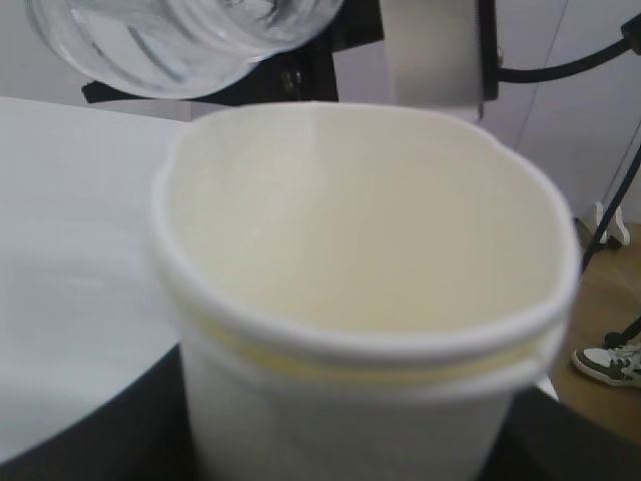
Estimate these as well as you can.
camera depth of point x=79, y=303:
25.7 centimetres
measured distance the shoe at x=607, y=362 to point x=155, y=388:
151.0 centimetres
the shoe at x=607, y=362 depth from viewpoint:
131.6 centimetres
distance point x=63, y=174 to point x=79, y=303:
16.2 centimetres
viewer distance to point x=63, y=174:
37.9 centimetres
point x=544, y=137 depth (from camera):
186.0 centimetres
distance from point x=618, y=445 to point x=568, y=53:
189.0 centimetres
point x=155, y=388 depth value:
7.1 centimetres
